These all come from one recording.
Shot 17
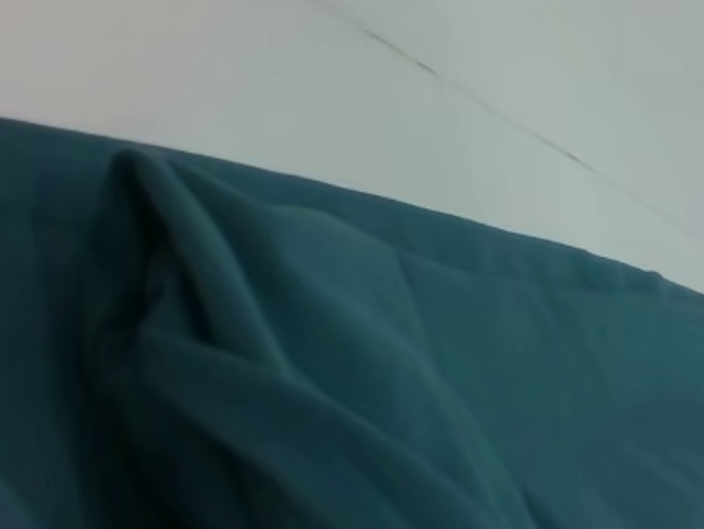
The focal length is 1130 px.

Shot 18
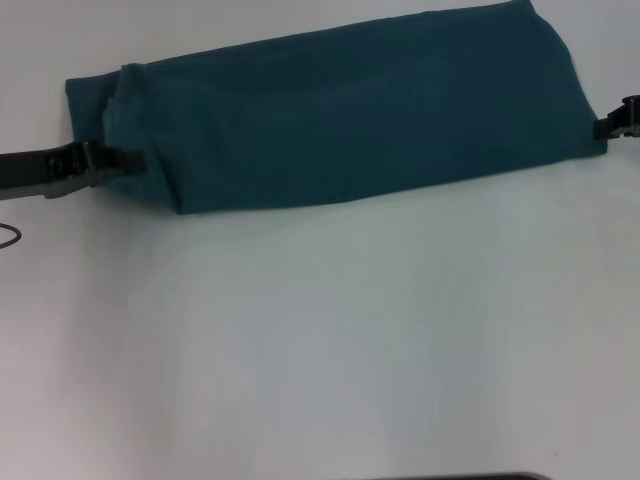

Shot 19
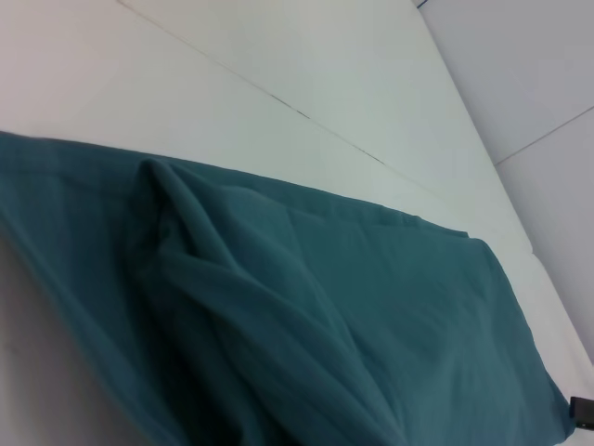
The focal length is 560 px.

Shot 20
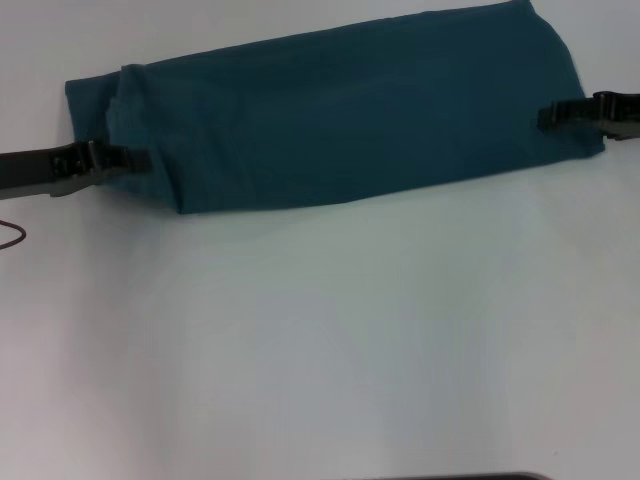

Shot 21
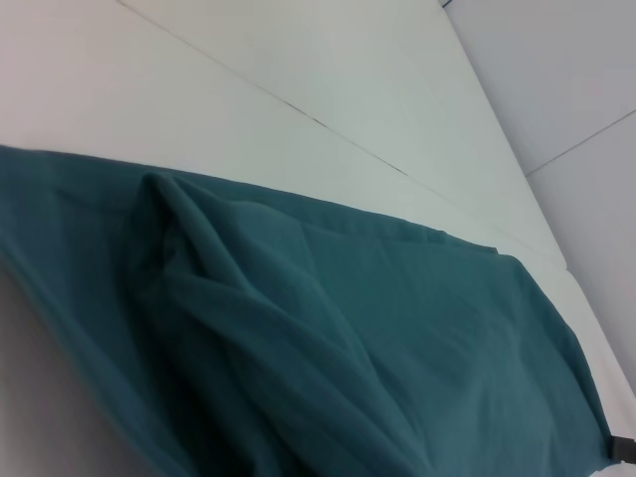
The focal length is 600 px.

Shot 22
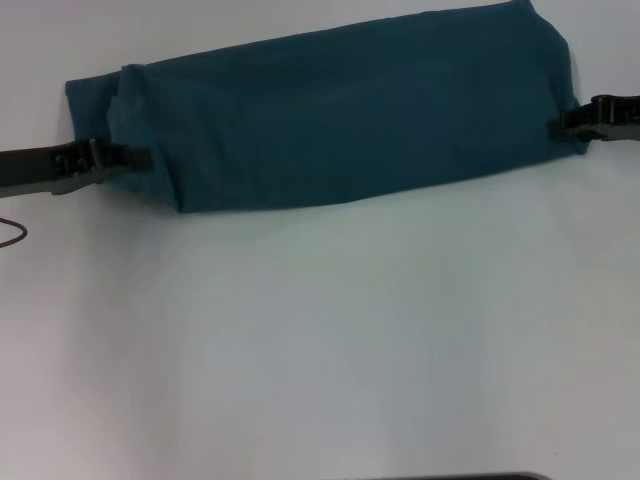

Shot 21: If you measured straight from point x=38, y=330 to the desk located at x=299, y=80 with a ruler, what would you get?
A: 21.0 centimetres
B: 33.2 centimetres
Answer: B
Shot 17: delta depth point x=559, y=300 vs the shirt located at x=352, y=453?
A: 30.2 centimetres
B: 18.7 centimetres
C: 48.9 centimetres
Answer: B
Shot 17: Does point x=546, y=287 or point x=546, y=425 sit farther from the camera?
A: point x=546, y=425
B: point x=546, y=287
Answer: B
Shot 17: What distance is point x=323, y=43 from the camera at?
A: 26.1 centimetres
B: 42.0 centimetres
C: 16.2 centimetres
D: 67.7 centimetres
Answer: B
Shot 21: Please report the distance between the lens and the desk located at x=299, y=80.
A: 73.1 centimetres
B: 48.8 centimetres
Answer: B
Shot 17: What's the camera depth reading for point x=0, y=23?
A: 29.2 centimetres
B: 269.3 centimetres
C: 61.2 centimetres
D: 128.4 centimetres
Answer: A
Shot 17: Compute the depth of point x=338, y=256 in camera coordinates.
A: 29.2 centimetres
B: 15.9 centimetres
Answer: A
